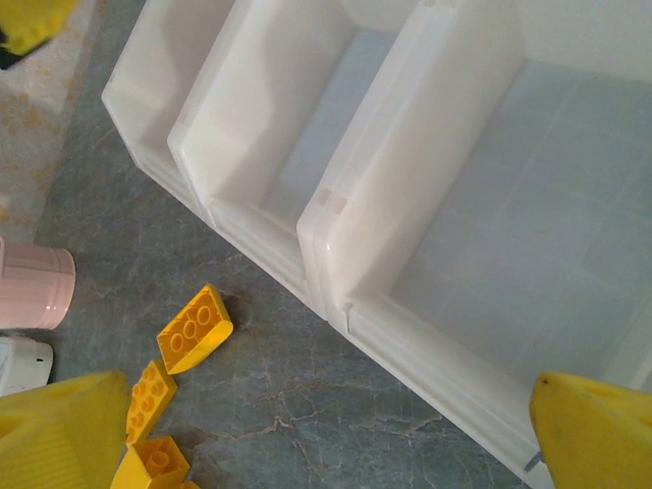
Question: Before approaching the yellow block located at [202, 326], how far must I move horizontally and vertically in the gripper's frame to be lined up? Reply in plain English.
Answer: To line the gripper up with the yellow block located at [202, 326] in its own frame, it should move 8.7cm left and 9.8cm down.

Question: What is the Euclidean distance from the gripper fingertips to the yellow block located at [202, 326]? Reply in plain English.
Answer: The straight-line distance between the gripper tips and the yellow block located at [202, 326] is 19.9cm.

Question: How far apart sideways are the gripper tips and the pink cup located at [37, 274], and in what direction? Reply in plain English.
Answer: Laterally, the pink cup located at [37, 274] lies away from the gripper tips by 29.3cm left.

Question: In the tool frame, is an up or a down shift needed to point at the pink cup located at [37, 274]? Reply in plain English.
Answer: In gripper coordinates, pointing straight at the pink cup located at [37, 274] requires the gripper to move down.

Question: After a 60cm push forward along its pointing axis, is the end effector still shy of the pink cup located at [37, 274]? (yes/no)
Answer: No

